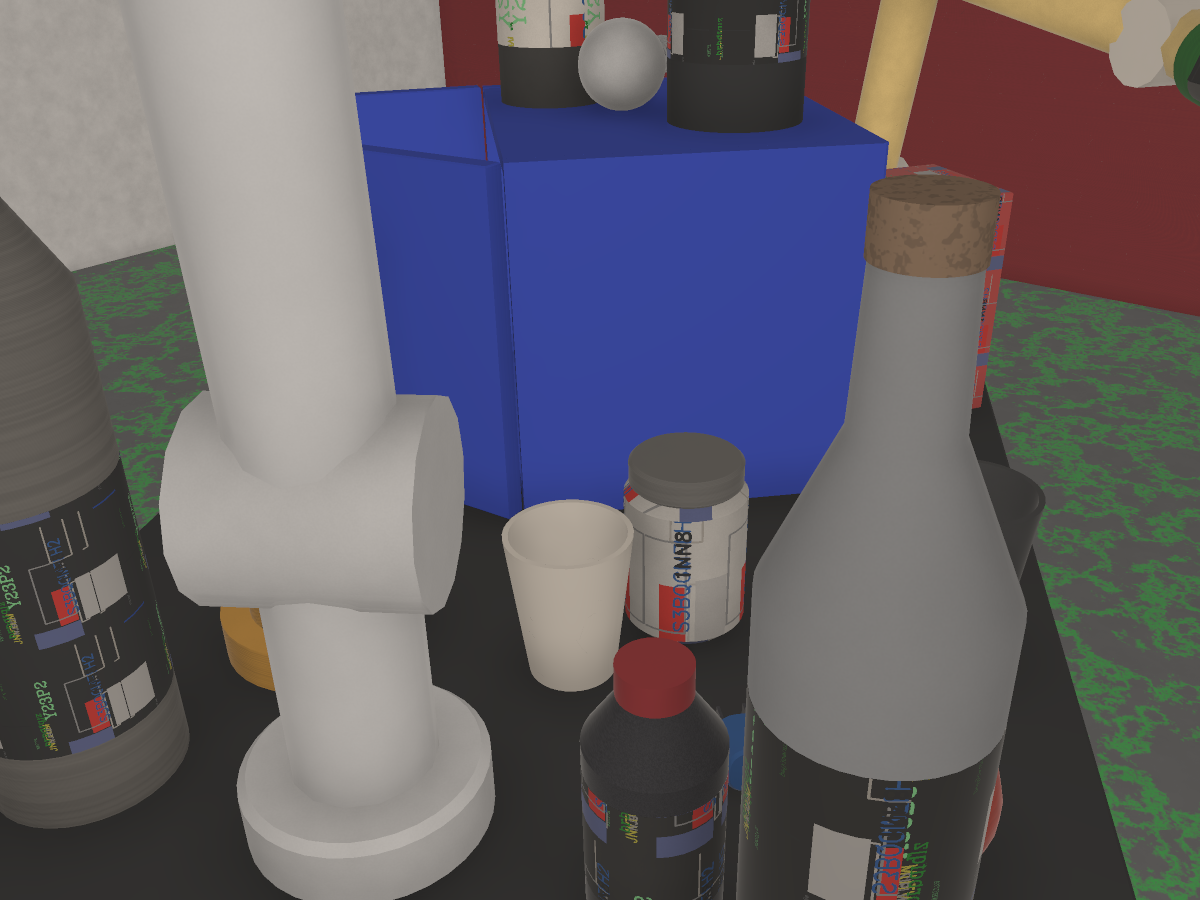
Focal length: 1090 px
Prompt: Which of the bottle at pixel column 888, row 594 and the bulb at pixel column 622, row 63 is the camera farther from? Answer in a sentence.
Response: Between the bottle at pixel column 888, row 594 and the bulb at pixel column 622, row 63, the one lying at greater depth is the bulb.

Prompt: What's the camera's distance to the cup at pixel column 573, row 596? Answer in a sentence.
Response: The cup at pixel column 573, row 596 sits 52.3 cm from the camera.

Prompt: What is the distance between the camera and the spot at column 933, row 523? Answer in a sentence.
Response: Measured from the camera, the spot at column 933, row 523 is 27.6 cm away.

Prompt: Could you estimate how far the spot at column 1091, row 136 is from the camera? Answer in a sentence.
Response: The picture puts the spot at column 1091, row 136 at a depth of 311.0 cm.

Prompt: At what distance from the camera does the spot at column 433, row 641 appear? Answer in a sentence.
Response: The z-distance from the camera to the spot at column 433, row 641 is 60.0 cm.

